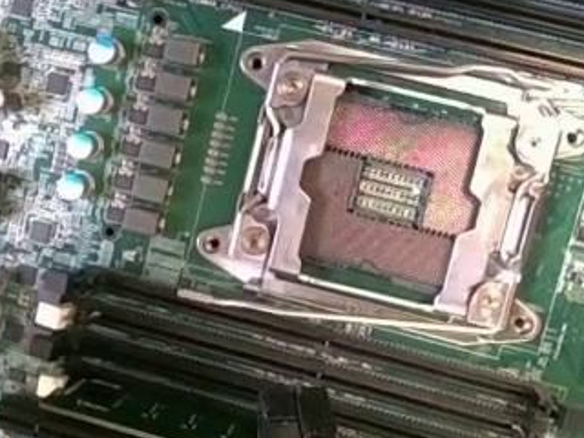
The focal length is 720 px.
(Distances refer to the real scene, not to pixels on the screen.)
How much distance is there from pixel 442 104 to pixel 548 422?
0.093 meters

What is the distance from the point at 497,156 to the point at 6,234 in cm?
15.0

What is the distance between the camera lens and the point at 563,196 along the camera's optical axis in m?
0.210

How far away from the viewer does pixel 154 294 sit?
0.215 m

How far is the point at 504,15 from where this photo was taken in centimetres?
20.3

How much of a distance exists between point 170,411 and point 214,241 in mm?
51

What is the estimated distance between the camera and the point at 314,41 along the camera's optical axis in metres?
0.210

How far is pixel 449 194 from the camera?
0.689 feet

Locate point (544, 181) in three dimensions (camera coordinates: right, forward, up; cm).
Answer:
(7.0, 20.6, 1.1)

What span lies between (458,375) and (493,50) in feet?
0.305

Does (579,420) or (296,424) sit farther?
(579,420)

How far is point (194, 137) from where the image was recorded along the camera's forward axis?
0.214 meters

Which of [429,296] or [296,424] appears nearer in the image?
[296,424]

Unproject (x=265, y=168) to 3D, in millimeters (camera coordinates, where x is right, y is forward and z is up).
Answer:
(-8, 209, 15)

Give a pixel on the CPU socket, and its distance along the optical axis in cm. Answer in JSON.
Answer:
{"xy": [389, 187], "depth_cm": 21.1}

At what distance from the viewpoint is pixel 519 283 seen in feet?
0.697

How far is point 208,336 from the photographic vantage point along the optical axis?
21.6 centimetres
